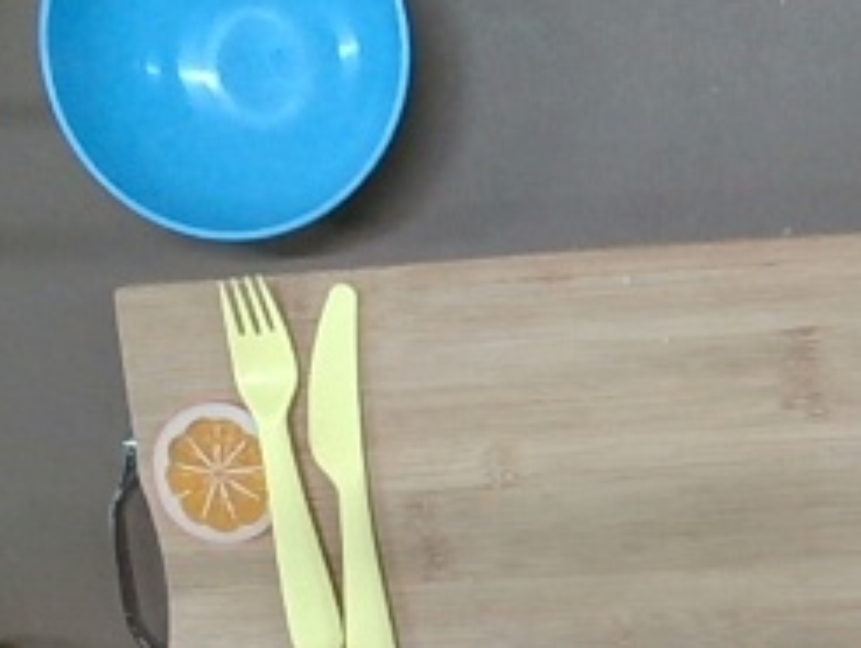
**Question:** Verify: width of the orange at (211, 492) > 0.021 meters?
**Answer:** yes

